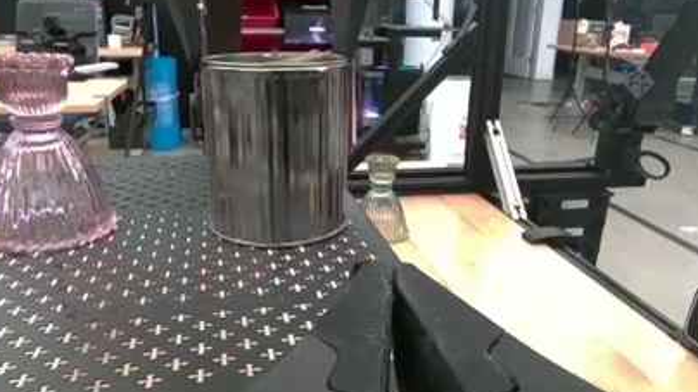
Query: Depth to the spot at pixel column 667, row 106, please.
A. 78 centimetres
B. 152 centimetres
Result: A.
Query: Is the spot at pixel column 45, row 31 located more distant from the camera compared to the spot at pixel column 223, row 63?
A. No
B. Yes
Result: B.
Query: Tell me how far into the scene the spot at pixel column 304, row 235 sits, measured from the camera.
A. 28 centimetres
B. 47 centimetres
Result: A.
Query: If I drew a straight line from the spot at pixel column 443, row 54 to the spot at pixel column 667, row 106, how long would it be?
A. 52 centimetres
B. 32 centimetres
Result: B.
